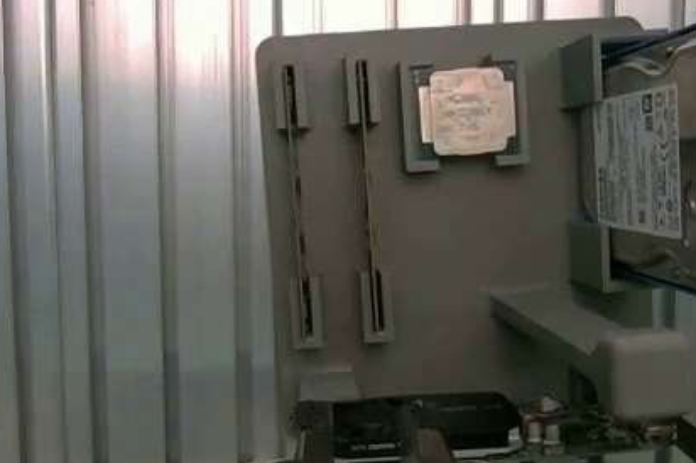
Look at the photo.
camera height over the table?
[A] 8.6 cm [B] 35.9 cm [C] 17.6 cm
[B] 35.9 cm
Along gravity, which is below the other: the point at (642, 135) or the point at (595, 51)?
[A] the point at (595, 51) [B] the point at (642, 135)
[A] the point at (595, 51)
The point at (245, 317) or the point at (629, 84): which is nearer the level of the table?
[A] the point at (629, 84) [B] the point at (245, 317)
[B] the point at (245, 317)
